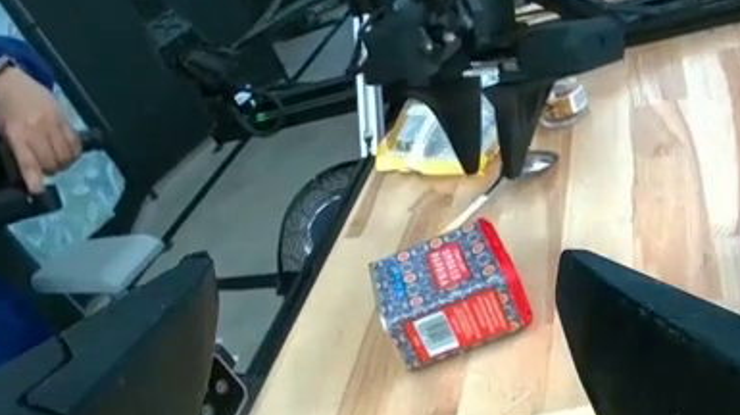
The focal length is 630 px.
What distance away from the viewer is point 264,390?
1.370ft

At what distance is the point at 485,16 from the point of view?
390 millimetres

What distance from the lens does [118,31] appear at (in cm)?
298.9

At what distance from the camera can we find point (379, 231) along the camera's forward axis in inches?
20.31

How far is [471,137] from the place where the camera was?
1.504ft

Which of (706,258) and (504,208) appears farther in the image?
(504,208)

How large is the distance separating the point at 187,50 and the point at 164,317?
0.720 meters

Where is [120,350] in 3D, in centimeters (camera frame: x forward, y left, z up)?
(7.1, 2.9, -1.6)

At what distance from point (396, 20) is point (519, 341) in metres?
0.205

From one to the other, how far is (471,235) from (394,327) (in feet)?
0.253

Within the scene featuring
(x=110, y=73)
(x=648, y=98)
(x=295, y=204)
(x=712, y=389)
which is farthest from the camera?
(x=110, y=73)

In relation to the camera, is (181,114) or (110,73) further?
(181,114)

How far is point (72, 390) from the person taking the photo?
0.062 metres

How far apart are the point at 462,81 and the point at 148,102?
298.8cm

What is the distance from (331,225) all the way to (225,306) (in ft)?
5.381

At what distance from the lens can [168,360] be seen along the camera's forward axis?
0.267ft

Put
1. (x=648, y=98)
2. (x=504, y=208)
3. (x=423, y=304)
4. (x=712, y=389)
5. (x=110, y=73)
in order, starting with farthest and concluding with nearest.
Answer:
(x=110, y=73), (x=648, y=98), (x=504, y=208), (x=423, y=304), (x=712, y=389)

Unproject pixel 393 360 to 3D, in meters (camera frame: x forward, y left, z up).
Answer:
(0.396, -0.014, -0.095)

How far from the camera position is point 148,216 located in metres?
2.960

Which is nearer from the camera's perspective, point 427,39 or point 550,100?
point 427,39

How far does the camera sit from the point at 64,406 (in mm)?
59

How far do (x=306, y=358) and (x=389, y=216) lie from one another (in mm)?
150

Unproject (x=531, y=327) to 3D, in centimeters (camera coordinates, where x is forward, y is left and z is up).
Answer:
(37.4, -9.4, -7.0)
